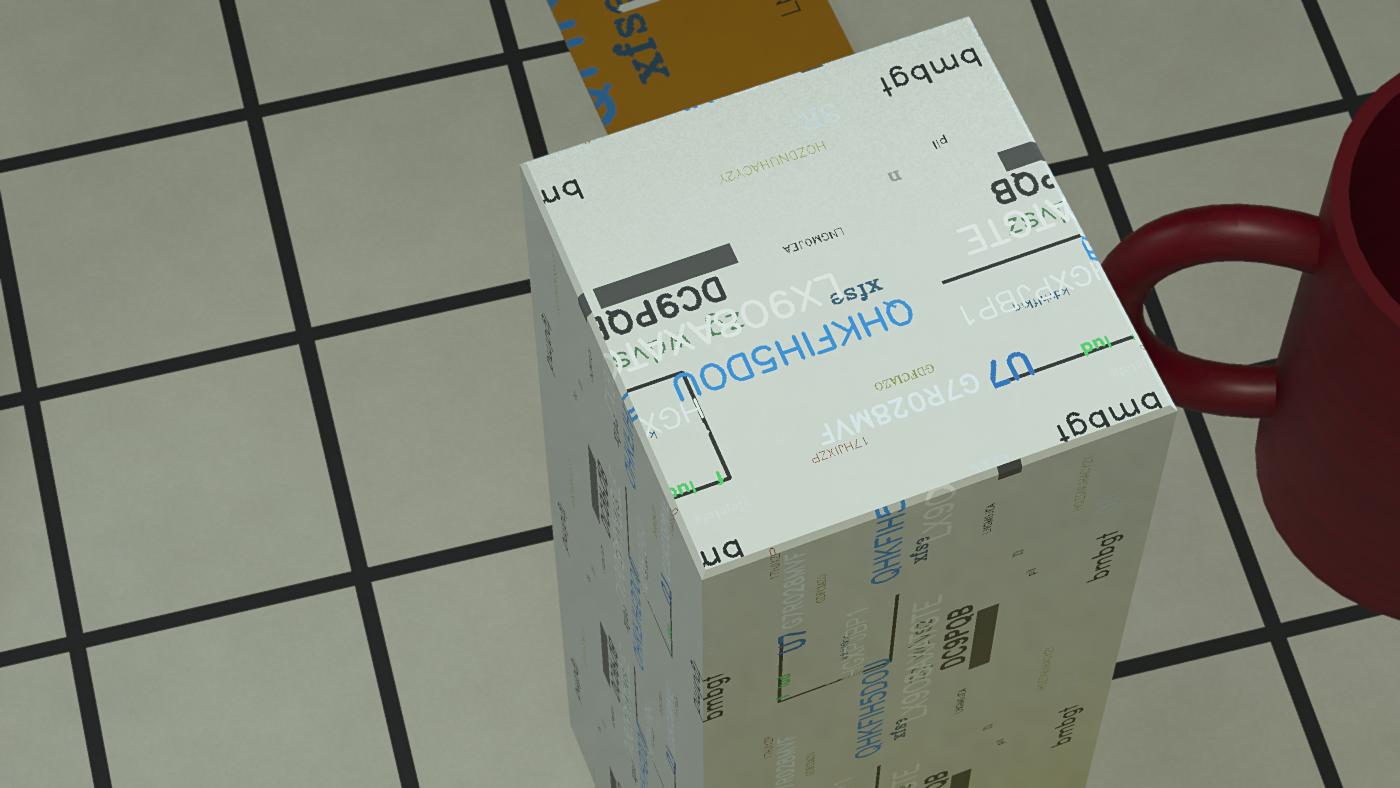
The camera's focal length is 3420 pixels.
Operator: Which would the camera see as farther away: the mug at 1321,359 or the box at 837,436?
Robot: the mug
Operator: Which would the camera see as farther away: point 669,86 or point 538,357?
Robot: point 669,86
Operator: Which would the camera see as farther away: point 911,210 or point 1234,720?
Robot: point 1234,720
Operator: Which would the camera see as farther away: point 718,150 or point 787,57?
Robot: point 787,57
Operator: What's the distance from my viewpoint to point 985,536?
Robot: 45.5 cm
